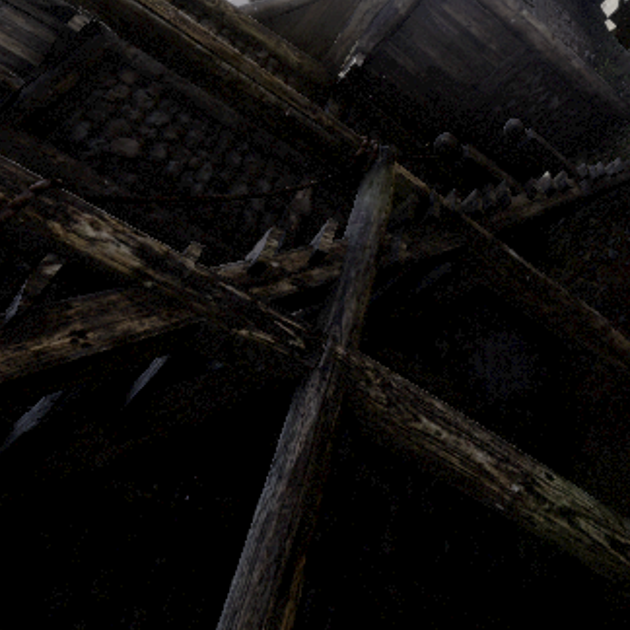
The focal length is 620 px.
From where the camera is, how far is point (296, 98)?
512 centimetres

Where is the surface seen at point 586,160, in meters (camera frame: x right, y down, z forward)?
(5.67, -3.23, 11.98)

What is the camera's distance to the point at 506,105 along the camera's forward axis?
1244cm

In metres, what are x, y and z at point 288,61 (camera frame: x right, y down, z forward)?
(-0.36, -4.05, 9.85)

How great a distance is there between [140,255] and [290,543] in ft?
5.24

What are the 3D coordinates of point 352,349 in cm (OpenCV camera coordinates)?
(26, 20, 385)

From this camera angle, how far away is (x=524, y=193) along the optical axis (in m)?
6.83

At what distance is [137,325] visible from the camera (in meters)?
3.25

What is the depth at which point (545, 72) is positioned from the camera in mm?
11792

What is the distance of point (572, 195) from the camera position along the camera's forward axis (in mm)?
7663

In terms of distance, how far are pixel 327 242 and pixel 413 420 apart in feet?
4.22

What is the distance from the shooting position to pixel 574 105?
1199 centimetres

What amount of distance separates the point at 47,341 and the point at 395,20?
441 inches

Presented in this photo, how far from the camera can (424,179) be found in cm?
1047

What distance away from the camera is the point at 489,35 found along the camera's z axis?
1168 centimetres

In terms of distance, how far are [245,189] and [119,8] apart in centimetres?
318
